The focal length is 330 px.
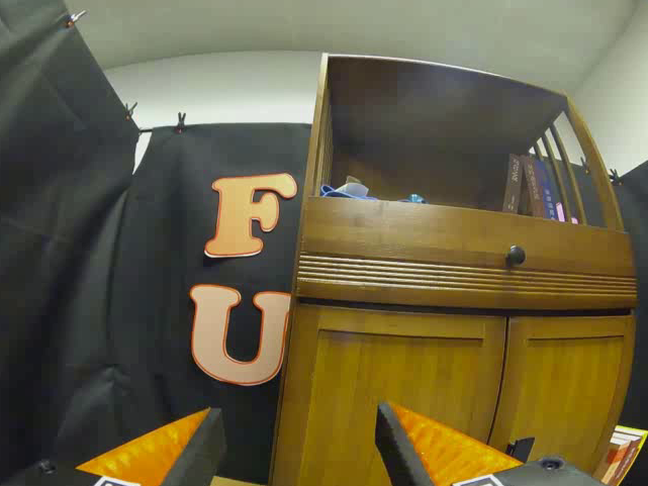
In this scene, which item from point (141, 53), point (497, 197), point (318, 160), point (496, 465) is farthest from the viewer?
point (141, 53)

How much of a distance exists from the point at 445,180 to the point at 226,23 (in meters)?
1.950

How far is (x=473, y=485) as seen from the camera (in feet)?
0.198

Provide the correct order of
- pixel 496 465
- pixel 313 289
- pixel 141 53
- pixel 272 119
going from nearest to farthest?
pixel 496 465 → pixel 313 289 → pixel 272 119 → pixel 141 53

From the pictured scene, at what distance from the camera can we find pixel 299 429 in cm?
33.2

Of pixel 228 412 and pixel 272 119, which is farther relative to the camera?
pixel 272 119

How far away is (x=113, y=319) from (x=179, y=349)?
0.231 metres

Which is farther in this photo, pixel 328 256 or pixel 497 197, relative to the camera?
pixel 497 197

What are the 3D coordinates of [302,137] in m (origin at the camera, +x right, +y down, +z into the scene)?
(-0.073, -0.445, 1.144)

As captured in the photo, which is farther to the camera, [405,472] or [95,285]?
[95,285]

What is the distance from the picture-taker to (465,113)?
73.6 cm

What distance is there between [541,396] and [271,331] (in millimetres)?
691

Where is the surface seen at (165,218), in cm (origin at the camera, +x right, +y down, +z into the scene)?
(-53.6, -10.1, 100.4)

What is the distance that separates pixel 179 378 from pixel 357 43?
2.399 metres

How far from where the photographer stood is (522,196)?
2.106ft

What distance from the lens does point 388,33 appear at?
1738mm

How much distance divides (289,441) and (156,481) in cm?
32.3

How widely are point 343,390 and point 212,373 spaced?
2.026 ft

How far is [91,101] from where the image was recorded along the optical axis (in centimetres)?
72.6

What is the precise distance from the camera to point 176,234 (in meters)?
0.979

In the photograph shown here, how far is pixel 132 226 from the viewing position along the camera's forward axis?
0.944 metres

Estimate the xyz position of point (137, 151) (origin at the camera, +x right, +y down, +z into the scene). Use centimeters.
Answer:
(-74.8, -44.4, 112.0)

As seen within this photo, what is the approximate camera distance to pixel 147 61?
191.8 centimetres
